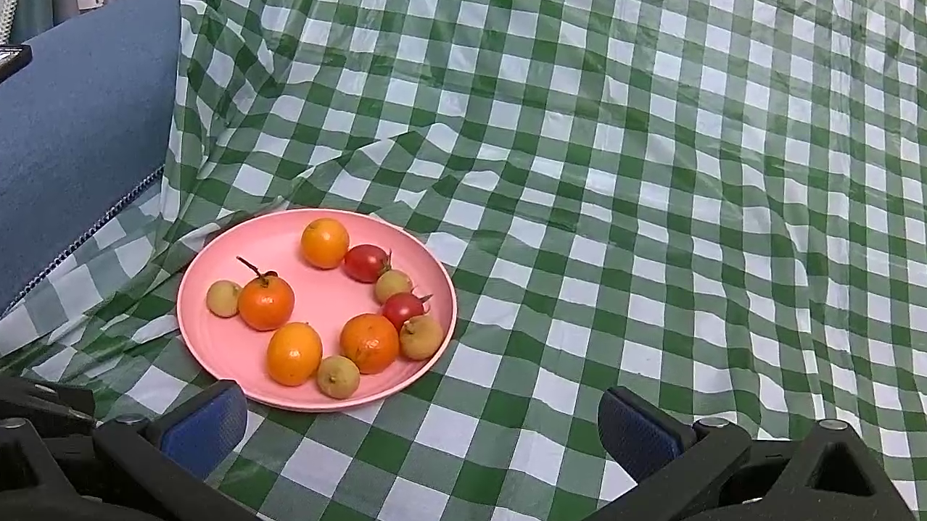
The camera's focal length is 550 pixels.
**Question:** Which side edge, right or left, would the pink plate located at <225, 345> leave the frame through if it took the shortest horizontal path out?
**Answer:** Left

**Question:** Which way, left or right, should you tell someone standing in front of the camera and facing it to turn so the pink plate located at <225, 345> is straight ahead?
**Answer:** Right

